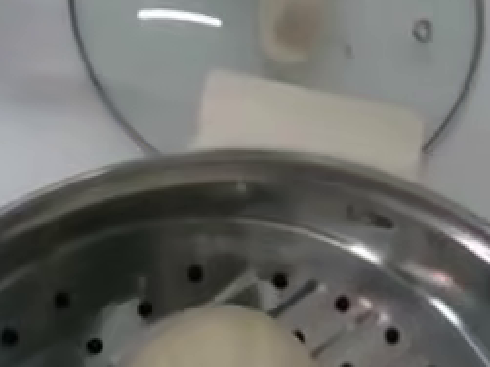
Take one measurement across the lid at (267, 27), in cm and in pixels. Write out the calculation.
True size ≈ 27.5 cm
Opposite edges: (75, 27), (481, 27)
Size in pixels = 481 − 75 = 406 px
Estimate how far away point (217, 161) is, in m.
0.198
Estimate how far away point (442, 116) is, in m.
0.432
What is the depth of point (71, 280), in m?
0.254
